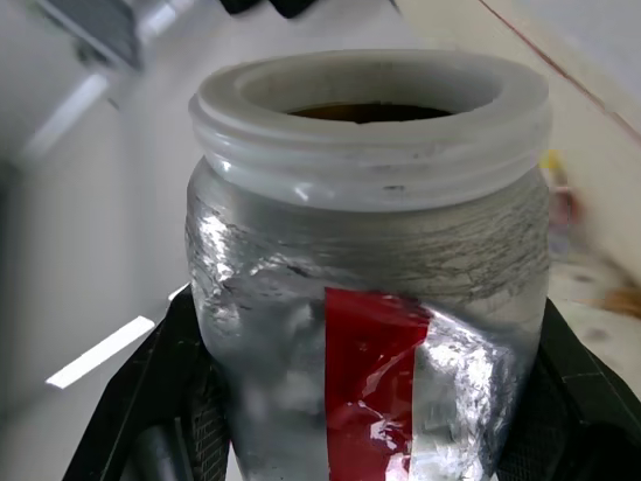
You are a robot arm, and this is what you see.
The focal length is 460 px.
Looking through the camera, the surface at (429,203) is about 52 mm away.
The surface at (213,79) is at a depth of 63 mm.
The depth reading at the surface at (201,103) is 60 mm.
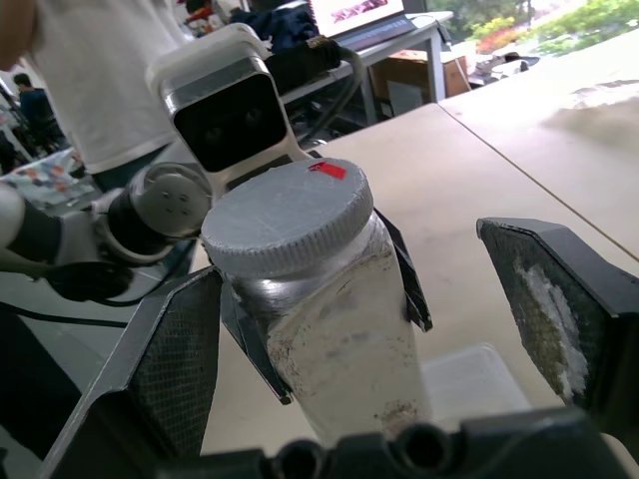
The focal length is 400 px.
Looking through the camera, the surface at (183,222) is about 270 mm away.
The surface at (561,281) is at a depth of 67 mm.
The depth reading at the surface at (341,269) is 91 mm.
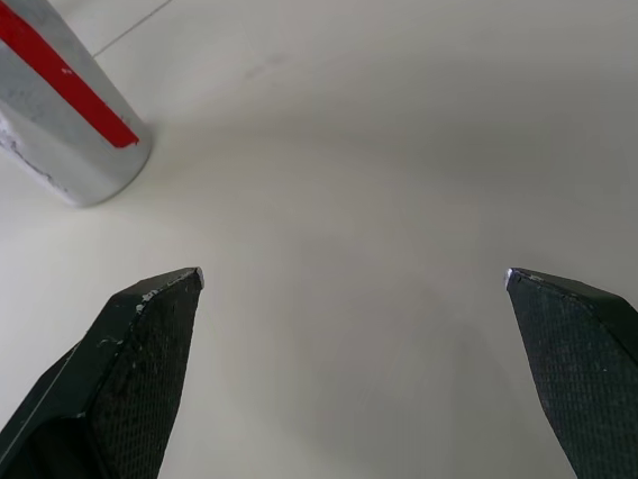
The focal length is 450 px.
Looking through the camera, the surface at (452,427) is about 96 mm away.
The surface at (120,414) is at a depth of 61 mm.
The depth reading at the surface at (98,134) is 178 mm.
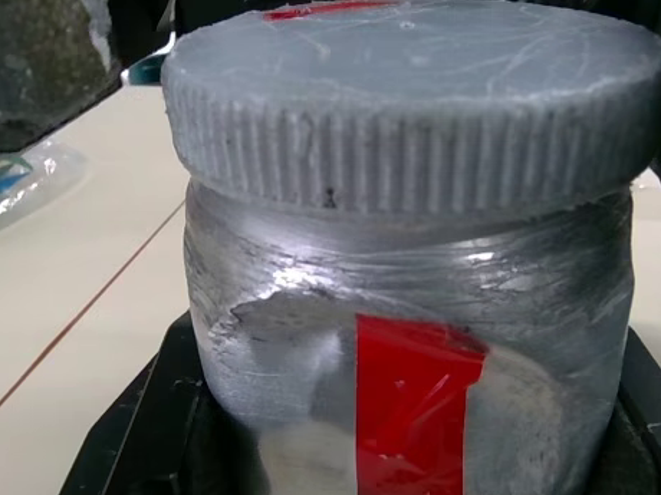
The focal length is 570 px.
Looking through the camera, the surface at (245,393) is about 62 mm away.
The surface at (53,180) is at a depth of 437 mm.
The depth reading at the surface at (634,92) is 51 mm.
